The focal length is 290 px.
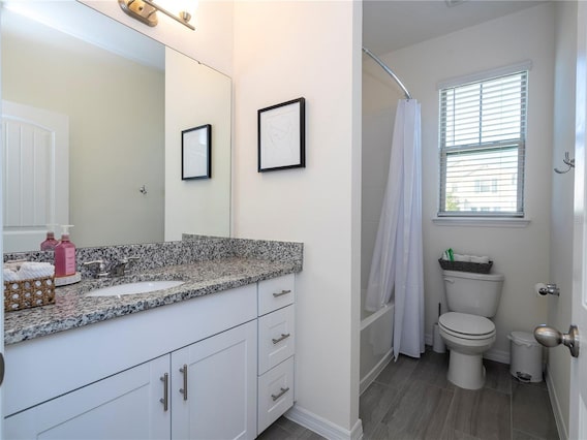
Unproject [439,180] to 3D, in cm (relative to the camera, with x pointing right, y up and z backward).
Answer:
(129, 35, -263)

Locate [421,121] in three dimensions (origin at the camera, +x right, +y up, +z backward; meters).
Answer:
(1.15, 0.89, -2.68)

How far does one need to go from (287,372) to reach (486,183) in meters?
2.17

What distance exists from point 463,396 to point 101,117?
2619mm

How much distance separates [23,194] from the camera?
3.54 ft

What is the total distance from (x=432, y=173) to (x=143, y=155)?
2.33 meters

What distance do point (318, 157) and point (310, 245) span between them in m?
0.47

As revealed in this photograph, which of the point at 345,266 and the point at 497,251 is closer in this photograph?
the point at 345,266

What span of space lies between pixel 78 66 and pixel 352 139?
4.20ft

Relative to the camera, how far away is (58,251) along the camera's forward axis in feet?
3.57

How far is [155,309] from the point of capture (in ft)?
3.14

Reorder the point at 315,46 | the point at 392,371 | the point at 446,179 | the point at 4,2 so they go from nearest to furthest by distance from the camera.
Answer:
the point at 4,2, the point at 315,46, the point at 392,371, the point at 446,179

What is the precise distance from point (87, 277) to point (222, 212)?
0.83 metres

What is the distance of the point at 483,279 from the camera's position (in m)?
2.30

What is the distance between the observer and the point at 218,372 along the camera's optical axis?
1.17m

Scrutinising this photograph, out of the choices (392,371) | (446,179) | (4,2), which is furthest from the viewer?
(446,179)

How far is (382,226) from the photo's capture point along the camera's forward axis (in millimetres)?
2442

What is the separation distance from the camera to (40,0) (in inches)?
43.2

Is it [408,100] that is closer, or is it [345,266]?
[345,266]

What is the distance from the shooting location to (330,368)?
1510 mm

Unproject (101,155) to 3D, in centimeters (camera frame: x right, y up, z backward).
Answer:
(-92, 31, -134)

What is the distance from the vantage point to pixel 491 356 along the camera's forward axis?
2.41m

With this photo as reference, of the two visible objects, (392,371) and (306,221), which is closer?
(306,221)
